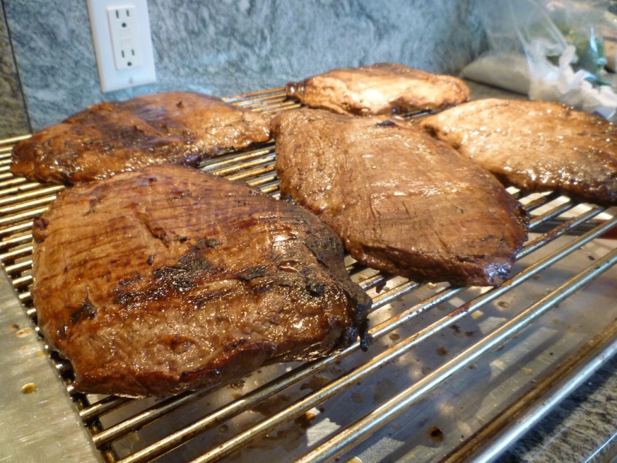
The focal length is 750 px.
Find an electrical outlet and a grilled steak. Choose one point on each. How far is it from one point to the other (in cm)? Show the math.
Electrical outlet: at (125, 37), depth ≈ 79.0 cm
Grilled steak: at (187, 281), depth ≈ 54.0 cm
Difference across the image ≈ 26.4 cm
Depth difference = 79.0 - 54.0 = 25.0 cm
Distance = √(difference across the image² + depth difference²) = √(26.4² + 25.0²) = 36.4 cm
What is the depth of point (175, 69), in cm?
85.6
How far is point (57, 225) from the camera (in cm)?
59.8
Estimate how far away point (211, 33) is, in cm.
86.6
